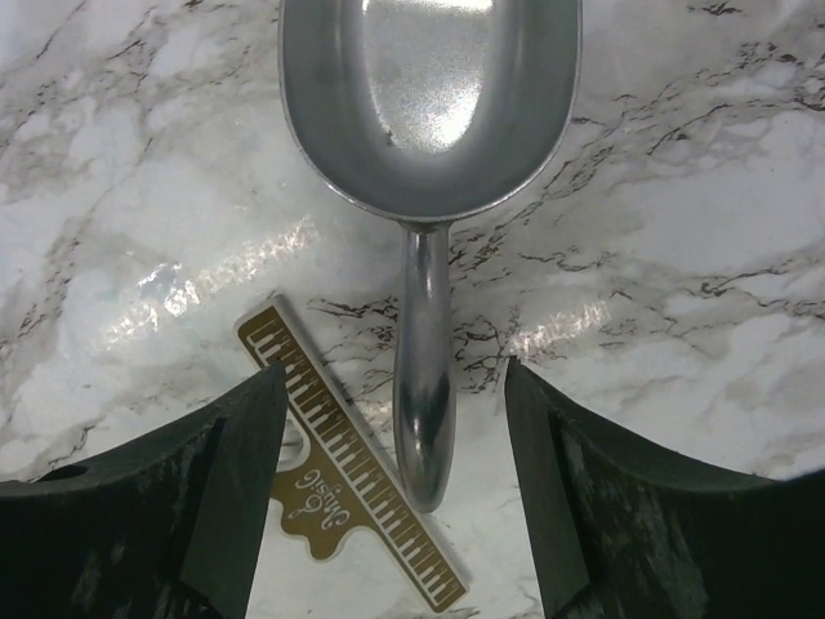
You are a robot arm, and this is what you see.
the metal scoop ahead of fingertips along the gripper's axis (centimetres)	8.5
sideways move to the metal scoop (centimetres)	right 1.1
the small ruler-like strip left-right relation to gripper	left
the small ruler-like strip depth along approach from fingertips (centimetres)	3.2
